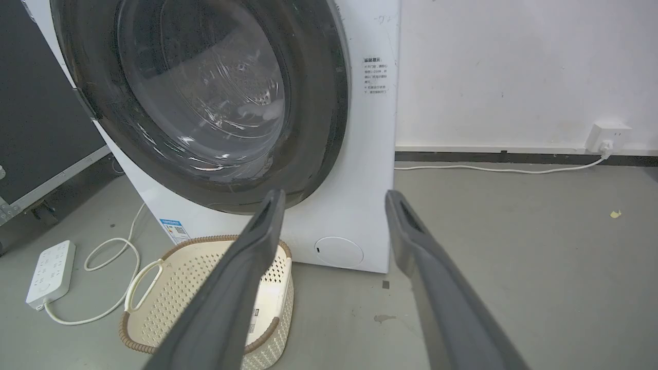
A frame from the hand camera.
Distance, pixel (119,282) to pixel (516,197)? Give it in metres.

Close to 1.214 metres.

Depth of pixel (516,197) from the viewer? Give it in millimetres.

Approximately 777 millimetres.

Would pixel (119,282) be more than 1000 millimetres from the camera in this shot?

Nope.

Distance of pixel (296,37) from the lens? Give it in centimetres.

I'd estimate 29.0 centimetres.

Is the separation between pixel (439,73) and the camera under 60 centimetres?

Nope.

